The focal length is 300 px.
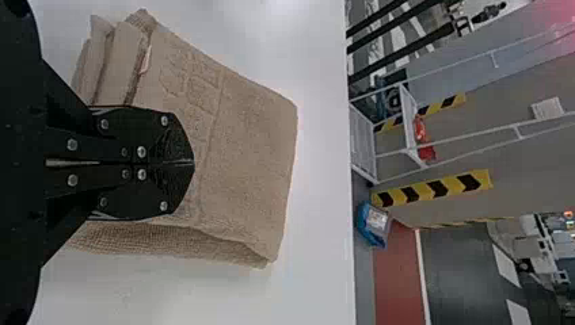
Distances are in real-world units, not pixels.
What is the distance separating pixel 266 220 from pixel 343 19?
54.8 cm

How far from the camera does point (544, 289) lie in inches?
342.91

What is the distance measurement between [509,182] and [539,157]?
20.1 cm

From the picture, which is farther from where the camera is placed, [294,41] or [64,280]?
[294,41]

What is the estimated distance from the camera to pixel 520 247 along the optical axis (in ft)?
21.42

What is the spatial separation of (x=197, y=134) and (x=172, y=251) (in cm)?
9.5

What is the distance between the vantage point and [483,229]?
5.19 meters

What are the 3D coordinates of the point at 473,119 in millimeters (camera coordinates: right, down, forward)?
(1218, -278, 1955)

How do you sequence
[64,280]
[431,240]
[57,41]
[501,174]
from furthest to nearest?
[431,240]
[501,174]
[57,41]
[64,280]

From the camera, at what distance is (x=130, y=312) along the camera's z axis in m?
0.20

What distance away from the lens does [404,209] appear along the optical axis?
7.432 ft

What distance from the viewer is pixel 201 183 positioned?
0.24 meters

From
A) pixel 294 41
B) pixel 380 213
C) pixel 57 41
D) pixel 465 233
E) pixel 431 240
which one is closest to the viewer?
pixel 57 41

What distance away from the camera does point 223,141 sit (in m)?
0.27

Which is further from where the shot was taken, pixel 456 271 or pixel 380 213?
pixel 456 271

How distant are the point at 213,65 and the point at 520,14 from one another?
8.168ft

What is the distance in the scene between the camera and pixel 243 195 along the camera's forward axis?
0.27m

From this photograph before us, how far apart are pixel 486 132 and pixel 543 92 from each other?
0.54m

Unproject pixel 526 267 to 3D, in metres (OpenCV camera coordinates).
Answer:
(5.479, 2.481, 6.802)

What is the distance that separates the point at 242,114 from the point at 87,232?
15.8 cm

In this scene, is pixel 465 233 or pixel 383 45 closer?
pixel 383 45

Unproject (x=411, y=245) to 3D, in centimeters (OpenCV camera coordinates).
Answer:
(108.4, 76.7, 265.7)

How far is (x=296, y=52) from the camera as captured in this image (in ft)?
1.55
